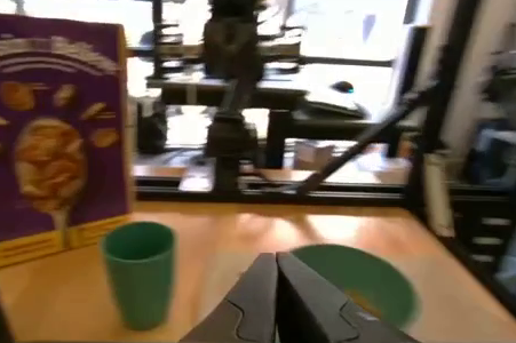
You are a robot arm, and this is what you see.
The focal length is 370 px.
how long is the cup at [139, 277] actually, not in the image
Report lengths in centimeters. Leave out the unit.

11.7

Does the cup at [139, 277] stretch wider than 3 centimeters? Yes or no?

yes

